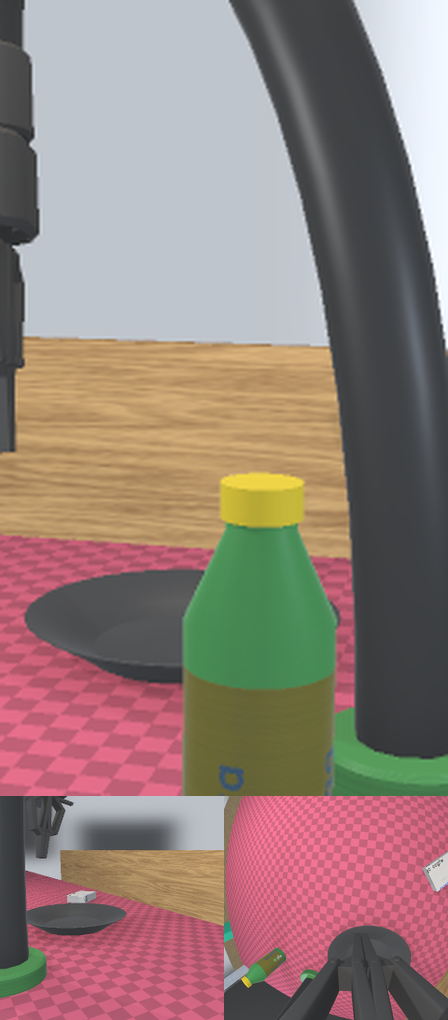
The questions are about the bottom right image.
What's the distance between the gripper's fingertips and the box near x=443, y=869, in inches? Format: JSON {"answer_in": 7.9}
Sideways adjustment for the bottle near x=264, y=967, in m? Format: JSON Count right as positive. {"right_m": -0.246}
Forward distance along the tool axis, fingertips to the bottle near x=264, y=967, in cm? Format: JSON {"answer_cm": 9.1}
